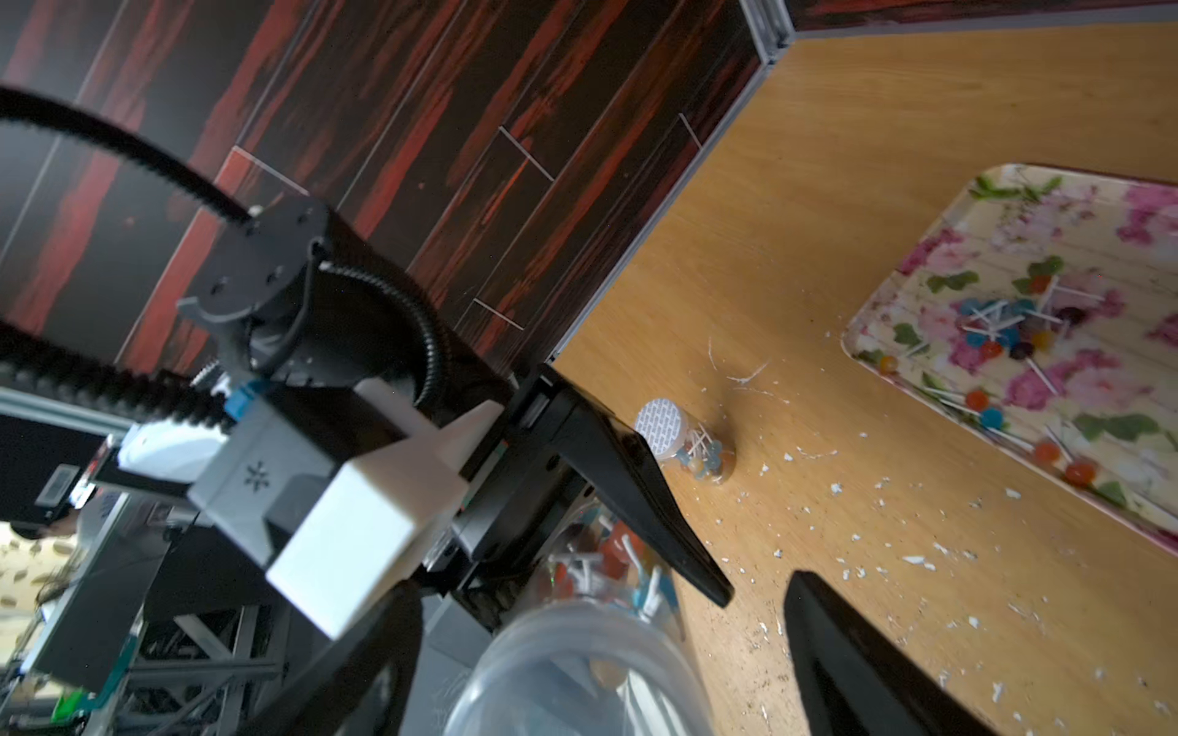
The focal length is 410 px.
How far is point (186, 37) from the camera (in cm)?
42.6
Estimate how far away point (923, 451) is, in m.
0.348
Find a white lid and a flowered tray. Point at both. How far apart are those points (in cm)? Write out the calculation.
White lid: pixel (660, 417), depth ~ 39.0 cm
Flowered tray: pixel (1065, 236), depth ~ 33.7 cm
Offset in the image plane ~ 35.5 cm
Depth offset = 39.0 - 33.7 = 5.3 cm
Straight-line distance = sqrt(offset in the image plane**2 + depth offset**2) = sqrt(35.5**2 + 5.3**2) = 35.9 cm
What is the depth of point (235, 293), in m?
0.147
